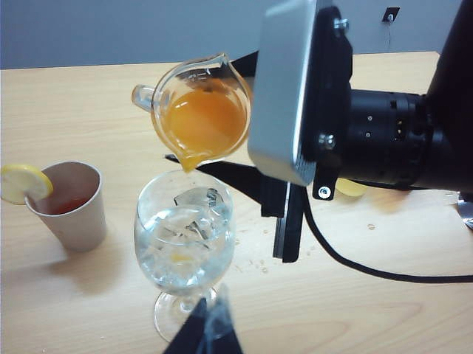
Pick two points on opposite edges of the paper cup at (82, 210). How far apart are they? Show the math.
Actual size ≈ 10.4 cm
Opposite edges: (44, 169), (105, 234)
Size in the image = √((105 − 44)² + (234 − 169)²) = 89 px
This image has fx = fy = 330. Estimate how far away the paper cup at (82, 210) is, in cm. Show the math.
Depth = focal length × actual size / size in the image = 330 × 10.4 / 89 = 38.6 cm
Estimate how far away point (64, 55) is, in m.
1.64
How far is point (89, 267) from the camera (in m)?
0.40
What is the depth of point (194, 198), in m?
0.26
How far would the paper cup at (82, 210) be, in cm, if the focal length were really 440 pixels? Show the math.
Depth = focal length × actual size / size in the image = 440 × 10.4 / 89 = 51.4 cm
